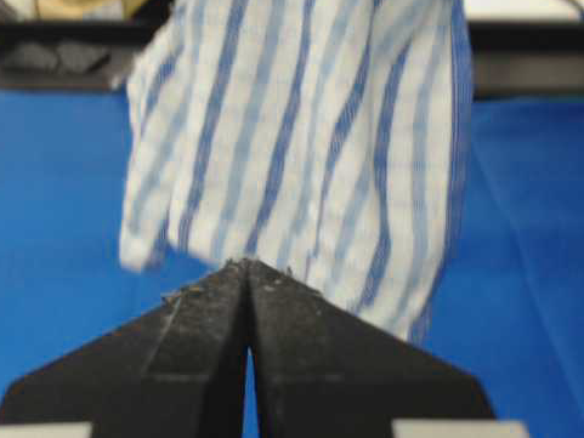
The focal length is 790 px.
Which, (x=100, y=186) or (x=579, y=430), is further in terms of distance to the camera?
(x=100, y=186)

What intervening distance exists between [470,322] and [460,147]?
277mm

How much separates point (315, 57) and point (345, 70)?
0.042ft

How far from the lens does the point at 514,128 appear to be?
727 millimetres

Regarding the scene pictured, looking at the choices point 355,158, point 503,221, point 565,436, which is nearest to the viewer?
point 355,158

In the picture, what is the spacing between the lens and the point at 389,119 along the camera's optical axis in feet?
0.90

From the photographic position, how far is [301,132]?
0.916ft

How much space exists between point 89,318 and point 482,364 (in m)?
0.26

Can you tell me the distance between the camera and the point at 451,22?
0.27 meters

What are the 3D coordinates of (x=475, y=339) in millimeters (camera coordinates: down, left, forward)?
(78, -118, 512)

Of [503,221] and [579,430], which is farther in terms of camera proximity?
[503,221]

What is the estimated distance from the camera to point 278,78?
27.7cm

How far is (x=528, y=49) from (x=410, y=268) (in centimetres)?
69.9

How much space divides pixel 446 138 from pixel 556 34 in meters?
0.70

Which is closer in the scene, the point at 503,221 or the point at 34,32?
the point at 503,221

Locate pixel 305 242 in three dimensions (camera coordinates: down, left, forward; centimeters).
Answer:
(0.8, -0.5, 28.5)

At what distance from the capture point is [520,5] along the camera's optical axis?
105.0 centimetres

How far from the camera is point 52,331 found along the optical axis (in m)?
0.51

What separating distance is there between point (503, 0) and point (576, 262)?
586mm

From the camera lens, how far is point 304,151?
27.9 cm

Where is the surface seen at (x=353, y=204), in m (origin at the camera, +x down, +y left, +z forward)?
(-0.005, -0.021, 0.267)

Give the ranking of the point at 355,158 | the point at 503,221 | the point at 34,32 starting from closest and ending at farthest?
1. the point at 355,158
2. the point at 503,221
3. the point at 34,32

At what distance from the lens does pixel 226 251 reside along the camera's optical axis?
291 mm
